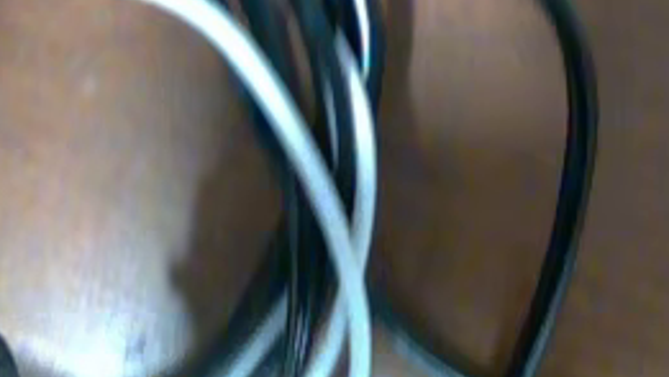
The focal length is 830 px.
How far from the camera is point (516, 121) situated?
0.137 m

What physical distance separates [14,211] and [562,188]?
0.091 metres

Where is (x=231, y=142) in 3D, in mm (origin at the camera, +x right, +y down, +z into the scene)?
(-17, -8, 140)

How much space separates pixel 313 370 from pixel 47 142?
0.192ft

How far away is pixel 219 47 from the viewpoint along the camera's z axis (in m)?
0.134

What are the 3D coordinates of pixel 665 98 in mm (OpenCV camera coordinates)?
(55, -15, 135)

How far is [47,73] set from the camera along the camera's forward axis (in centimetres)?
14.3

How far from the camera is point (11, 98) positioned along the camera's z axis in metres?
0.143

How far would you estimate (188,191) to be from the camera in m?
0.141

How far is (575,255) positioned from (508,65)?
3.3 cm

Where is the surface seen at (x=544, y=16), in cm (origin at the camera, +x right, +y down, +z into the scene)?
(3.6, -2.9, 13.7)

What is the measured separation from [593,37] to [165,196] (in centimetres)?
7.6

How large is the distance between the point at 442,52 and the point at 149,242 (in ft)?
0.190

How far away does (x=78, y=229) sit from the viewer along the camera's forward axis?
142 mm

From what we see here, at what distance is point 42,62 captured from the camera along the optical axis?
5.62 inches

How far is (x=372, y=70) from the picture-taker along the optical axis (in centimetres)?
13.5

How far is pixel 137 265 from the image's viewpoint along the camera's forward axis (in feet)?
0.463

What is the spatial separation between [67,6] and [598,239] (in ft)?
0.320
